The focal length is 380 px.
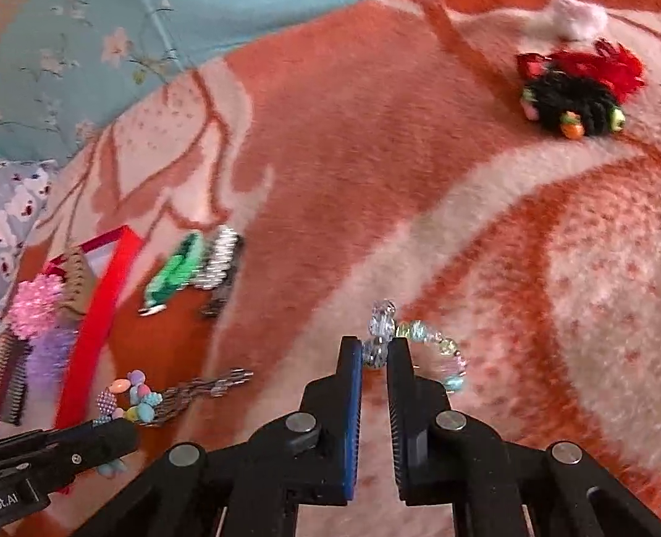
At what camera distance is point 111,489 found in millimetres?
221

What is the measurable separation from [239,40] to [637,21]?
49.5 centimetres

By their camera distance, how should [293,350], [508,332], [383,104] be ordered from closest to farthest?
[508,332], [293,350], [383,104]

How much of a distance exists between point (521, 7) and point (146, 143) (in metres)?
0.52

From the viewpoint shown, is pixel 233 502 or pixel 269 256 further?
pixel 269 256

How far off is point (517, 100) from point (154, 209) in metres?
0.39

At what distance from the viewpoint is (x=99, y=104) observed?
0.52m

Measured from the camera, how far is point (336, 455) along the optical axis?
0.07 m

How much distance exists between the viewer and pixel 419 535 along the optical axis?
0.366 feet

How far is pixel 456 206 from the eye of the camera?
209mm

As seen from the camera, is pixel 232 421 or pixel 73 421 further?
pixel 73 421

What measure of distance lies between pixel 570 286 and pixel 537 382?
0.05m

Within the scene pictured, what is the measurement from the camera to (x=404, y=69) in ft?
1.05

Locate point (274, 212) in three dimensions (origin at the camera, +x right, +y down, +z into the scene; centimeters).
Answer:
(-4.8, -4.7, 31.8)

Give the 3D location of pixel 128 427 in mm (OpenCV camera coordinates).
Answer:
(-107, 83, 167)

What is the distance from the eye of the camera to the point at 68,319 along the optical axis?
336mm

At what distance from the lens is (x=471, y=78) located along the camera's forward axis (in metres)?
0.27

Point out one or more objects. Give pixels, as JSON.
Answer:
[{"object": "clear crystal bracelet", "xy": [424, 345]}]
